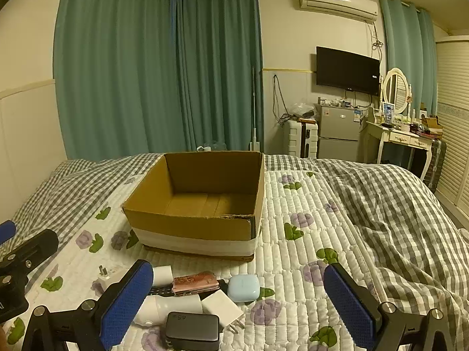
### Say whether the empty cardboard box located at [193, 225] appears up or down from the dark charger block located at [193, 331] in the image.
up

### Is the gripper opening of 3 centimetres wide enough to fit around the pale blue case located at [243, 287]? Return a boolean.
false

